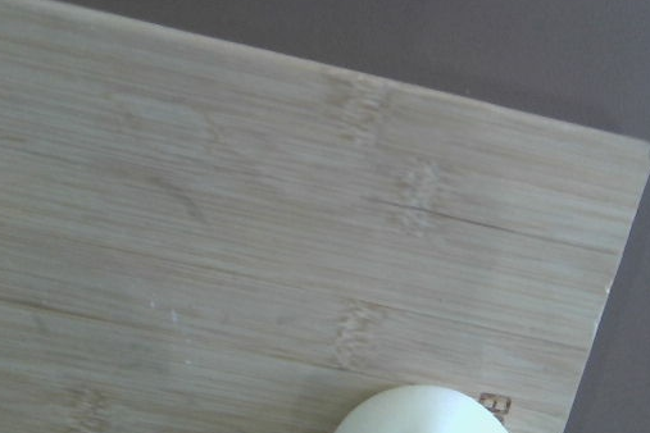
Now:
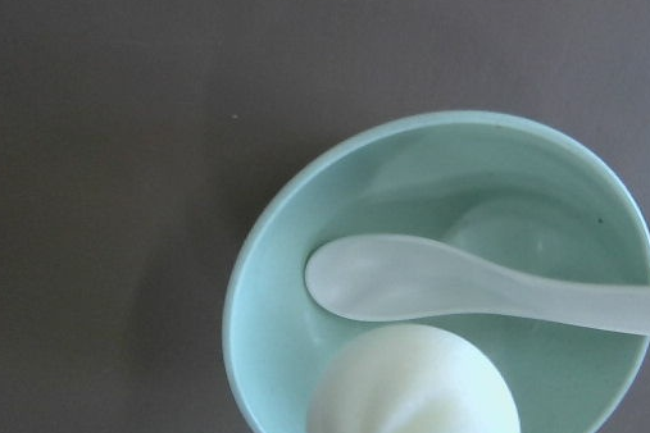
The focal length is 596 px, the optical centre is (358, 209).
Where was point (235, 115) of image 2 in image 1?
out of view
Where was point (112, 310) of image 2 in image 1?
out of view
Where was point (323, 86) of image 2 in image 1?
out of view
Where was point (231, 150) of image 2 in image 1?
out of view
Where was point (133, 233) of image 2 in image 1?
out of view
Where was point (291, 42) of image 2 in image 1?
out of view
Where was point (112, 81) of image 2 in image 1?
out of view
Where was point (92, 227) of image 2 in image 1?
out of view
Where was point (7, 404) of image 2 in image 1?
out of view
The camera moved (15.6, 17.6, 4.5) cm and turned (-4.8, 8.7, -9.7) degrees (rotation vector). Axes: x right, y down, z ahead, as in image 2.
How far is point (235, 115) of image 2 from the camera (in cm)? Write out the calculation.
Same point in image 1: out of view, so can't triangulate
Depth by eye ≈ 20.8 cm
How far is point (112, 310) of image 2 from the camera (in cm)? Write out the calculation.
Same point in image 1: out of view, so can't triangulate
Depth by eye ≈ 22.3 cm
